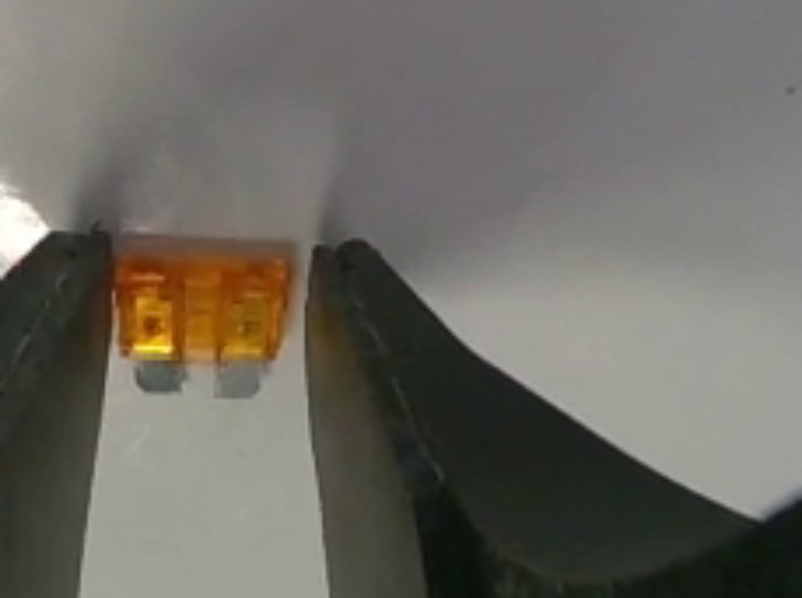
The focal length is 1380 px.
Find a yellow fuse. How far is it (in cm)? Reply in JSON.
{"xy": [201, 299], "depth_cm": 15.0}
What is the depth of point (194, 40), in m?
0.139
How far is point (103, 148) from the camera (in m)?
0.145
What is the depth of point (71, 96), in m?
0.142
